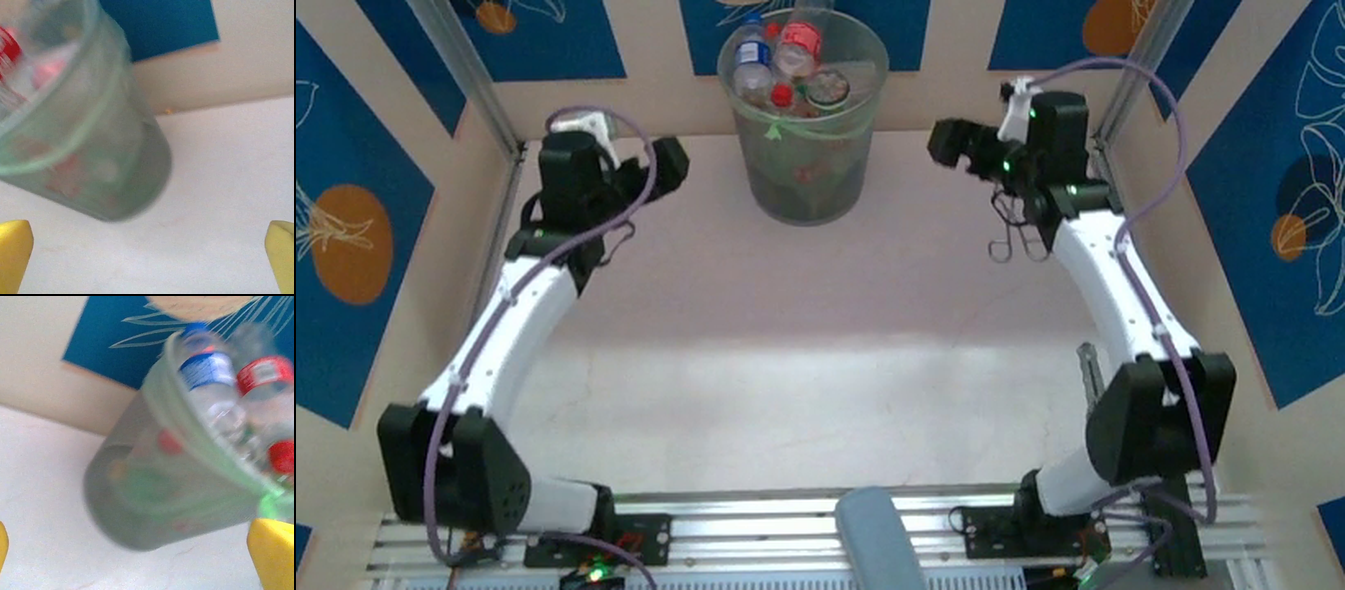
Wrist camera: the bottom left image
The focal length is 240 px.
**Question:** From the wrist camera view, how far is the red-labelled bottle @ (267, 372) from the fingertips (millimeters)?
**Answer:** The red-labelled bottle @ (267, 372) is located 241 millimeters from the end effector's fingertips.

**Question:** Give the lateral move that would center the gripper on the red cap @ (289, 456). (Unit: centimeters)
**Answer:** Compared with the fingertips, the red cap @ (289, 456) sits off to the side by 14.1 centimeters right.

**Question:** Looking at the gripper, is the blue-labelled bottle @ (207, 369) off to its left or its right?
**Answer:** The side of the gripper that the blue-labelled bottle @ (207, 369) is on is the right.

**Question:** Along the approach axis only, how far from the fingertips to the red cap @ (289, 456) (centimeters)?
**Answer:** In the gripper's forward direction, the gap from the tips to the red cap @ (289, 456) measures 11.1 centimeters.

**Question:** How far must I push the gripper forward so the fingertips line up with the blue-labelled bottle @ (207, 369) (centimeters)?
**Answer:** The fingertips would come level with the blue-labelled bottle @ (207, 369) after a forward move of 17.6 centimeters.

